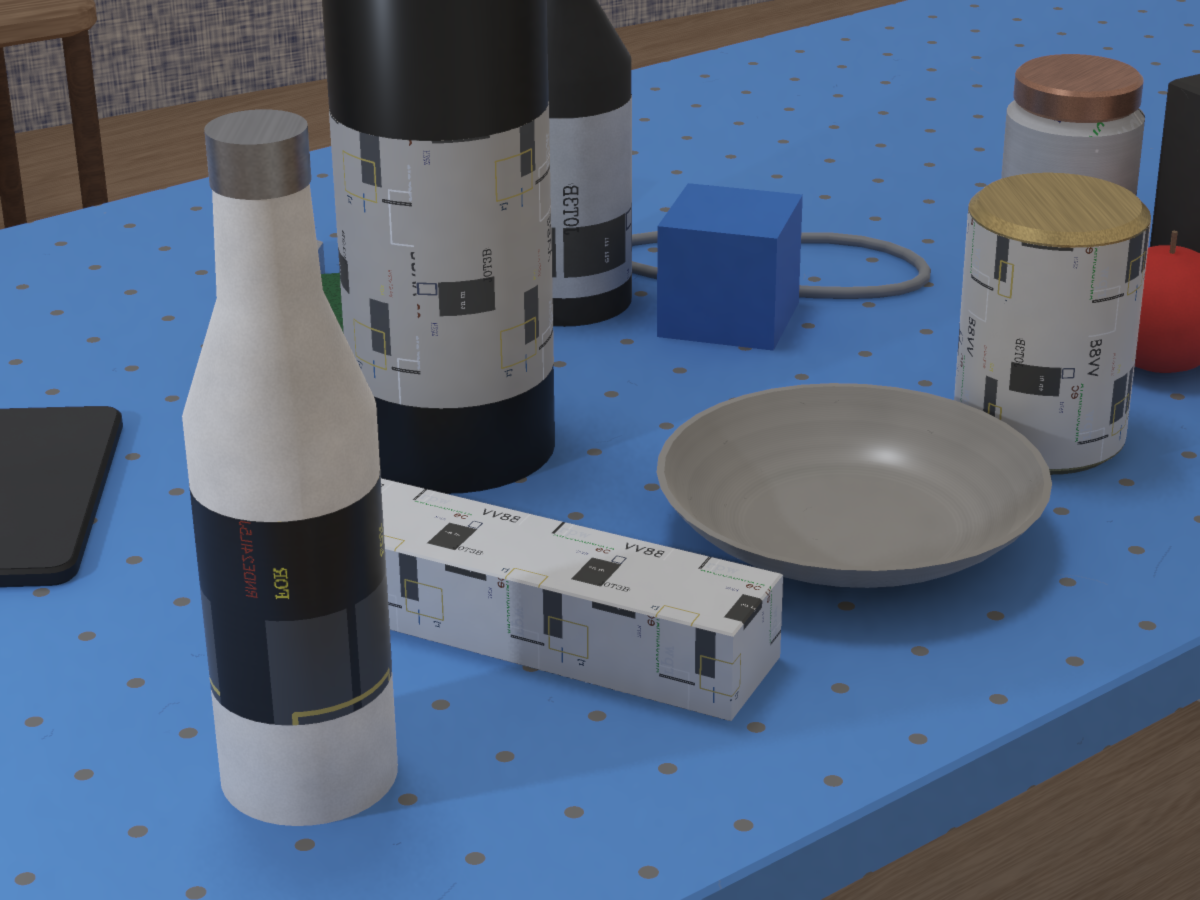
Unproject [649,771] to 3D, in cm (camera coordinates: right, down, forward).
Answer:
(1.7, 10.9, 76.9)

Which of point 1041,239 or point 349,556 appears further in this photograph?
point 1041,239

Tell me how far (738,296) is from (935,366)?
9.7 cm

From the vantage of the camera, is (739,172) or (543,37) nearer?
(543,37)

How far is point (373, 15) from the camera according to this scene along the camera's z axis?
2.792ft

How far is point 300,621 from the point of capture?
0.707 meters

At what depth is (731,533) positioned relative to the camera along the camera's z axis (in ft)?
2.943

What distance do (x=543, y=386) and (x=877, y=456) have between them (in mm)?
143

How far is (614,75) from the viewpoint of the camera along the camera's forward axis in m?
1.040

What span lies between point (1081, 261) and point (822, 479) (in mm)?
138

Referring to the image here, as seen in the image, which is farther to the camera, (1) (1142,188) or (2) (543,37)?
(1) (1142,188)

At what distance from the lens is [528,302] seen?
0.920m

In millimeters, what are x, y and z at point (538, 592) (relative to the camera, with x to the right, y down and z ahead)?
(-22, 51, 807)

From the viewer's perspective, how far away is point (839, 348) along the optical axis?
1.063 m

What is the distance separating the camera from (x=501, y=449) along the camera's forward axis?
3.081ft

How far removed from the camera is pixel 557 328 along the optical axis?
1.086 m

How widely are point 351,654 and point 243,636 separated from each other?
3.5 centimetres
